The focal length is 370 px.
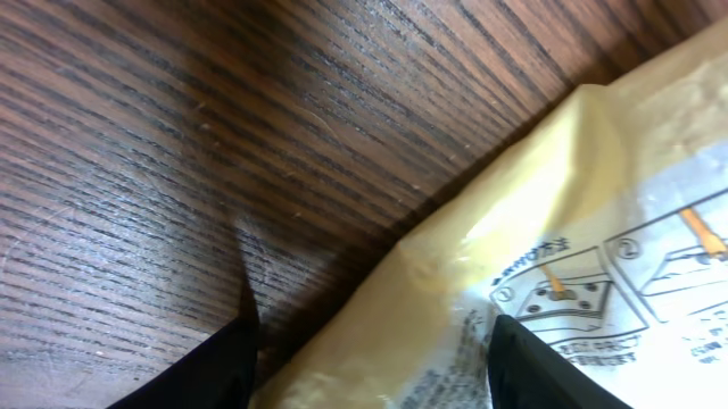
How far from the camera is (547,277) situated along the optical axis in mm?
92

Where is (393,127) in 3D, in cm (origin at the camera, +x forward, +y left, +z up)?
(8.1, -0.6, 1.7)

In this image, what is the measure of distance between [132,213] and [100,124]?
1.9 centimetres

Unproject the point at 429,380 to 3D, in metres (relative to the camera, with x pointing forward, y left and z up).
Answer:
(0.089, -0.016, -0.042)

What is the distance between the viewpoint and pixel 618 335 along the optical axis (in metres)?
0.099

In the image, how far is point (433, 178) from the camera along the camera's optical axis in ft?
0.291

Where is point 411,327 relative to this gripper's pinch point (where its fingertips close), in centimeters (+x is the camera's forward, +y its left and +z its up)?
(-0.9, -1.2, 0.5)

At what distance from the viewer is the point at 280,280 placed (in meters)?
0.092

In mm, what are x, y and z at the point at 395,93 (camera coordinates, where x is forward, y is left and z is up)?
(78, -6, 24)

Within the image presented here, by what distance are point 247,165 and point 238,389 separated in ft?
0.167

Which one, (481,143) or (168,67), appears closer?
(168,67)

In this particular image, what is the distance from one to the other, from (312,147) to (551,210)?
0.057 meters

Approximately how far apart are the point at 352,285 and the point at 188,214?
0.044 metres

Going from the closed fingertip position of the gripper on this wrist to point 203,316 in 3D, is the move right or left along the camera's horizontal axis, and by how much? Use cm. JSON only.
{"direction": "left", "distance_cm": 4.0}

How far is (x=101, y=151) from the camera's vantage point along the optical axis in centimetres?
7.1

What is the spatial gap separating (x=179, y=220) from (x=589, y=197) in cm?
9.3

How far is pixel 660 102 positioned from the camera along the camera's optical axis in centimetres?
8.1

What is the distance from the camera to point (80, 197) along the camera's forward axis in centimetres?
7.4

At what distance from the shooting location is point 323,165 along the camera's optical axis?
81 millimetres

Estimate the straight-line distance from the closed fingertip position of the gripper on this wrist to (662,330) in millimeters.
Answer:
83

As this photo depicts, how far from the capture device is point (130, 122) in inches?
2.74

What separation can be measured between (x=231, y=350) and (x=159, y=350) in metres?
0.029
